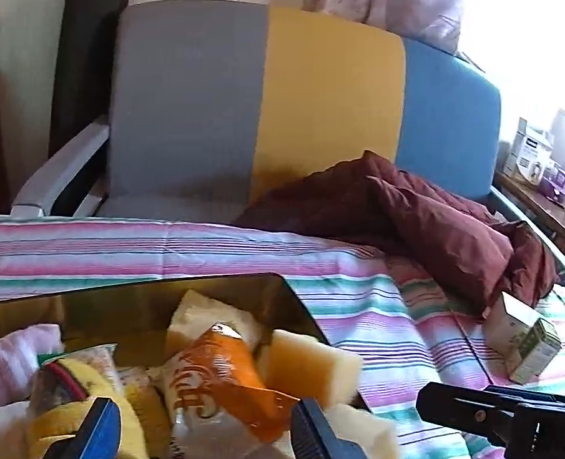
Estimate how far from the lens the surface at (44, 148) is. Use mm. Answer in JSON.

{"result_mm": 1063}

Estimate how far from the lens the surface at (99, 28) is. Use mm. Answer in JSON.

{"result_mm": 863}

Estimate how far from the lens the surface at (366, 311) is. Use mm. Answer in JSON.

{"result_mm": 395}

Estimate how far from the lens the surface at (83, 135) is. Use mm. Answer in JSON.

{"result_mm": 796}

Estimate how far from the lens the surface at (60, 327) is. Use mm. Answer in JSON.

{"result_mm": 262}

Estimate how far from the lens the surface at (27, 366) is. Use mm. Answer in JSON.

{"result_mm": 203}

